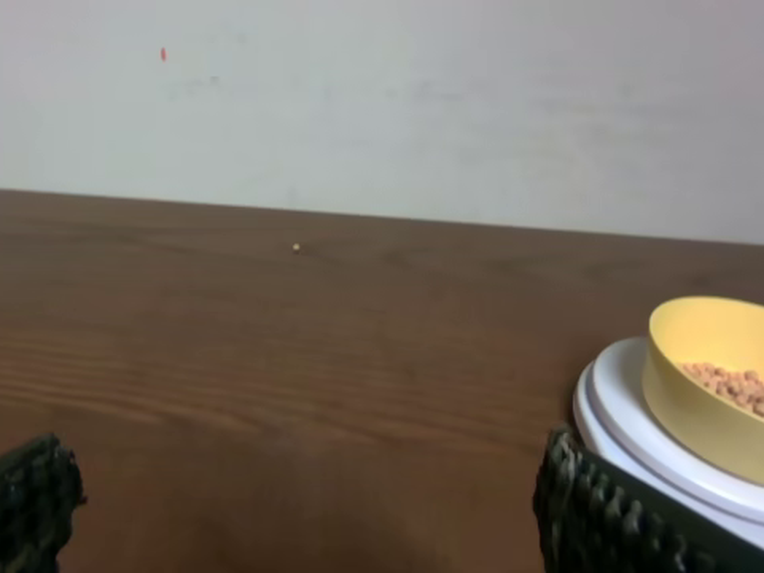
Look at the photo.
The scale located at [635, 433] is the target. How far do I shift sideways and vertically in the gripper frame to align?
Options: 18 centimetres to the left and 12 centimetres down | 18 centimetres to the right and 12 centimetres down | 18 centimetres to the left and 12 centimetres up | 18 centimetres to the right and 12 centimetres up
18 centimetres to the right and 12 centimetres down
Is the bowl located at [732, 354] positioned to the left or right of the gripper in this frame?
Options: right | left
right
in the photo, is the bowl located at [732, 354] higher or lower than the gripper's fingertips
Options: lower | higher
higher
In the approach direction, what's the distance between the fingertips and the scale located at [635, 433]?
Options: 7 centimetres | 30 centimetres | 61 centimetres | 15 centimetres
15 centimetres
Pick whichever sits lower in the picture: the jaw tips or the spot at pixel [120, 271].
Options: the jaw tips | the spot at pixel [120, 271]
the jaw tips
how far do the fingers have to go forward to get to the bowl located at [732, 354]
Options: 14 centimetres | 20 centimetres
20 centimetres
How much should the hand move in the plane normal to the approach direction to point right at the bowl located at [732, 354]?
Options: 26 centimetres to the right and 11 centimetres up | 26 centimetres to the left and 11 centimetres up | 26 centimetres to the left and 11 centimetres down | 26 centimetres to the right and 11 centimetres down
26 centimetres to the right and 11 centimetres down
